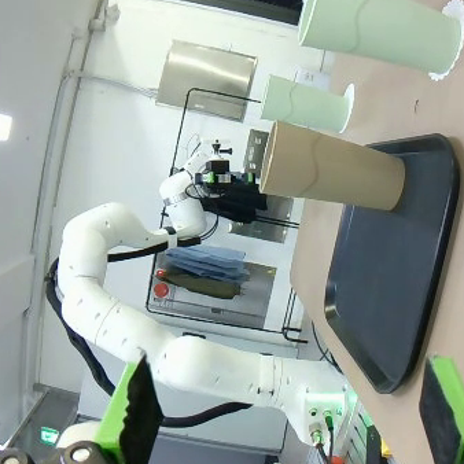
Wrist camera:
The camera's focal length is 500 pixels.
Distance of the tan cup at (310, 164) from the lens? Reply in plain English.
The distance between the lens and the tan cup at (310, 164) is 0.532 m.

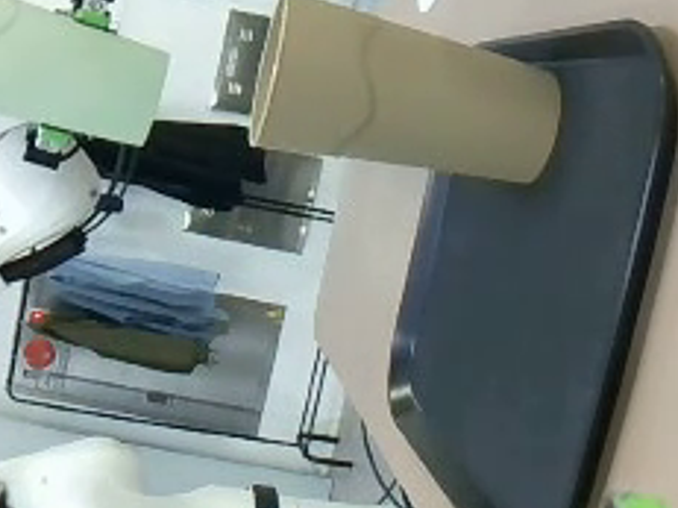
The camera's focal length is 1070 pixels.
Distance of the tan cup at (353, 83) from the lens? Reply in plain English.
The distance between the lens and the tan cup at (353, 83) is 0.531 m.

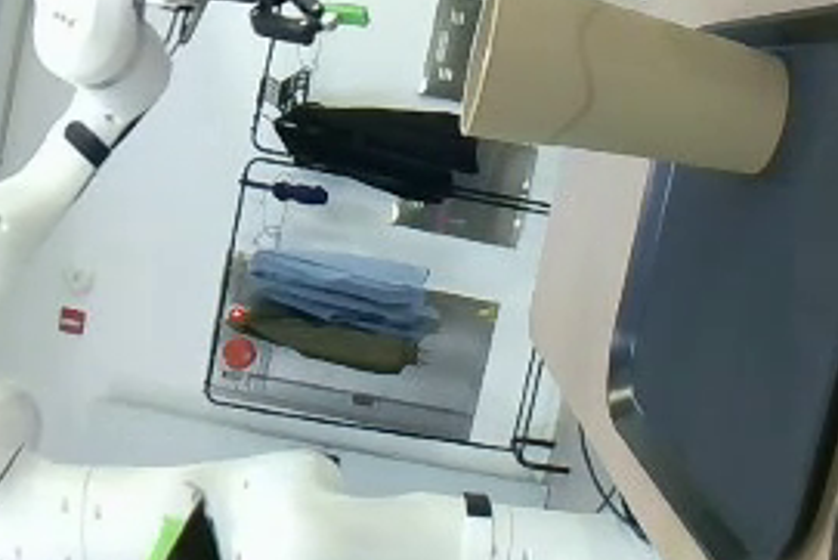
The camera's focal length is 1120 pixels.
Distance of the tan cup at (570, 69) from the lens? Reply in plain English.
The distance between the lens and the tan cup at (570, 69) is 0.531 m.

